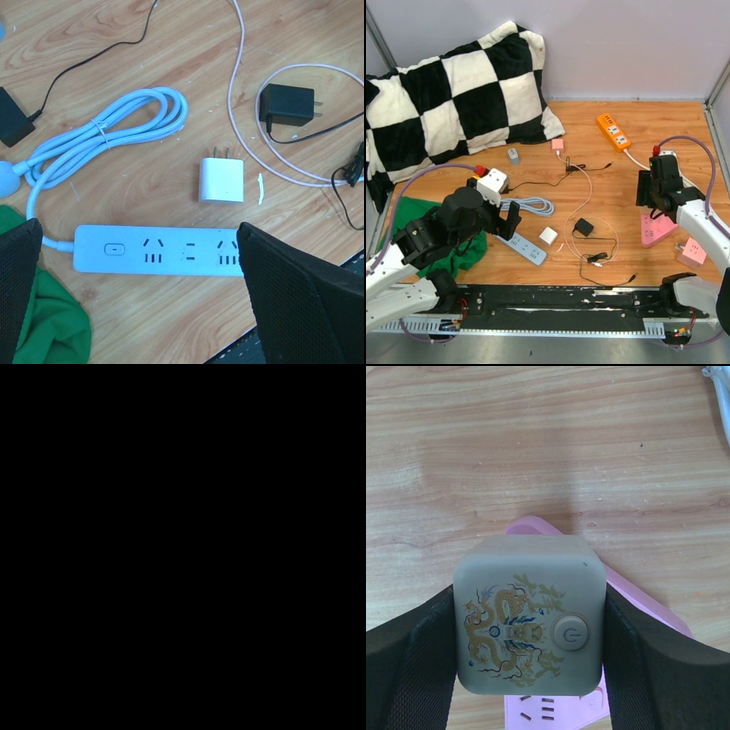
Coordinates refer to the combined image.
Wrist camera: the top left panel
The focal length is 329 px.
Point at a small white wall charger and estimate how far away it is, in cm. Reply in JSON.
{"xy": [222, 179], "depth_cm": 31.9}
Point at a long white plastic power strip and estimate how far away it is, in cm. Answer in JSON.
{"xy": [167, 250], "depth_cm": 30.5}
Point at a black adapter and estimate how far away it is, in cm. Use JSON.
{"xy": [4, 115], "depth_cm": 32.4}
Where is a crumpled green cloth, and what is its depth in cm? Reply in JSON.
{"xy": [39, 326], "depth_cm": 28.3}
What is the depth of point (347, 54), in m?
0.376
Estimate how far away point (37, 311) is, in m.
0.293
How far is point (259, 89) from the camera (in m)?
0.363
